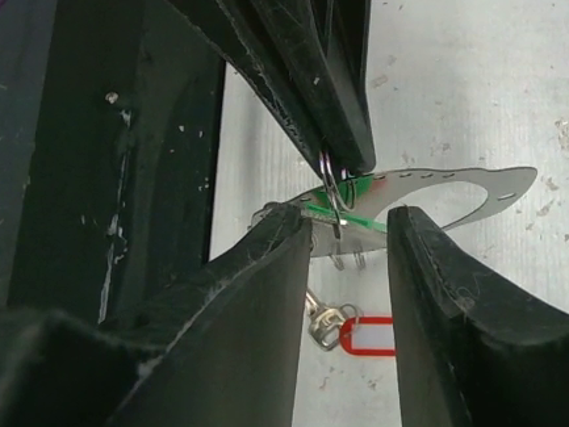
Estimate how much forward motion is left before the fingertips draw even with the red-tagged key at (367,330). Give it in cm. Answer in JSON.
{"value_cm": 5.5}
